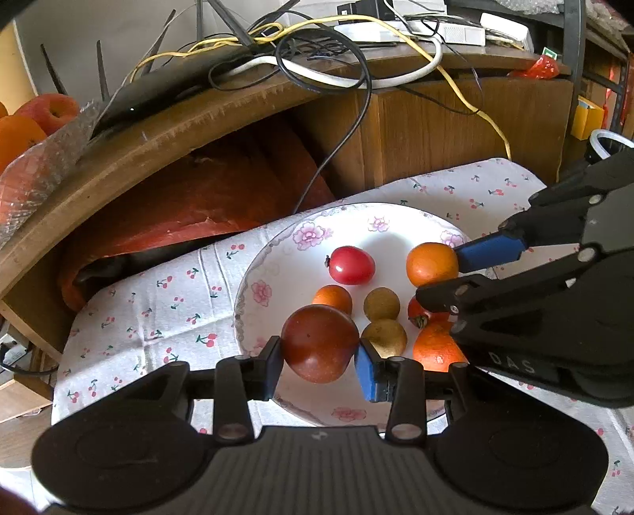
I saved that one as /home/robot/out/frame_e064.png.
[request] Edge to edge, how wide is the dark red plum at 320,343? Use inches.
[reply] 1.5 inches
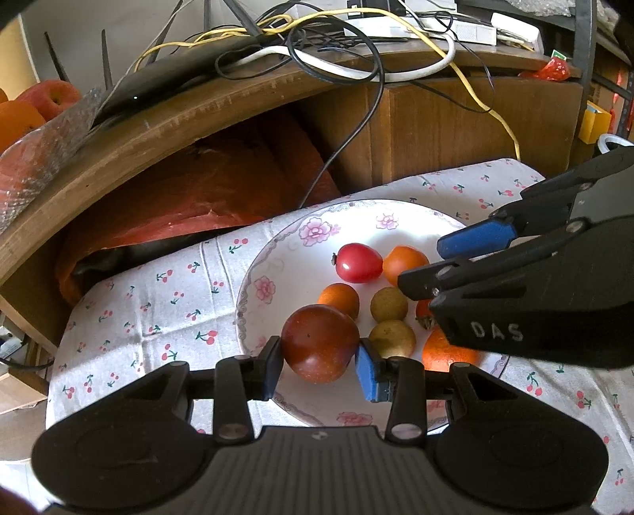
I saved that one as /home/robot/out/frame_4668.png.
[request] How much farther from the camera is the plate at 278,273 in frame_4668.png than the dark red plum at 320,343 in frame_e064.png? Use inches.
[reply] 3.3 inches
